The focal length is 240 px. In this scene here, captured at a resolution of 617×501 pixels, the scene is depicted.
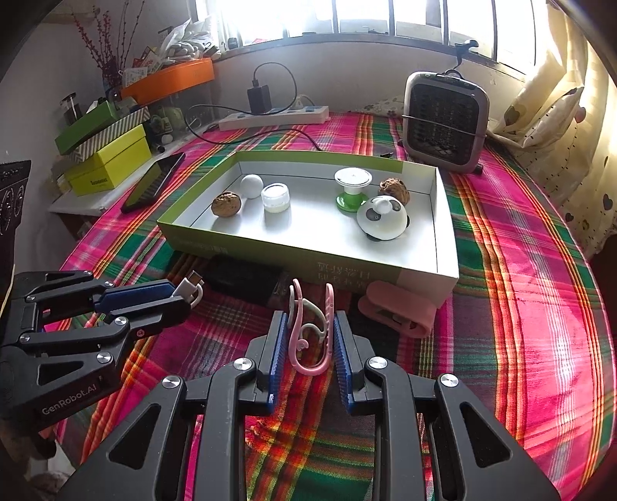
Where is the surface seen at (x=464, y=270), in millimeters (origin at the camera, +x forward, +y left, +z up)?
(163, -128, -10)

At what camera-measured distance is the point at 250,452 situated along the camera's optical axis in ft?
0.311

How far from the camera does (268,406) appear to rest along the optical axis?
0.065 metres

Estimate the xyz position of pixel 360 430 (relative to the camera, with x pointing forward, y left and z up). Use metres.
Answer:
(0.101, -0.029, -0.092)

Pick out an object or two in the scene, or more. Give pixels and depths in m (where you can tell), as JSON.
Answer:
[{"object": "pink clip", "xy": [311, 332]}, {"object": "panda-faced gadget", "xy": [382, 218], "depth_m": 0.184}, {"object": "green-sided box", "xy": [247, 251], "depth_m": 0.162}, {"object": "small white jar", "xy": [275, 197], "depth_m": 0.217}]

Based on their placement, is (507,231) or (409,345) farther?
(507,231)

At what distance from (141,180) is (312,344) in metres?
0.400

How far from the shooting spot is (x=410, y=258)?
0.573ft

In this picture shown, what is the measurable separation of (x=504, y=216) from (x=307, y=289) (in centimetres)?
24.5

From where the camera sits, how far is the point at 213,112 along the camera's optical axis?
0.591 meters

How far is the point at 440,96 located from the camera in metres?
0.208

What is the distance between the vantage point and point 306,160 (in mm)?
251

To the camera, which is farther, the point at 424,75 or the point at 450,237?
the point at 424,75

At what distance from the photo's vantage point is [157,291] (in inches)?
5.22

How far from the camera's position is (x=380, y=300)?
0.130 m

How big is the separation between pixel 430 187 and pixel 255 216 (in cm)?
18.5

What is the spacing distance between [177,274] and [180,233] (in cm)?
3.7

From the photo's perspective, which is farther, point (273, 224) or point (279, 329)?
point (273, 224)
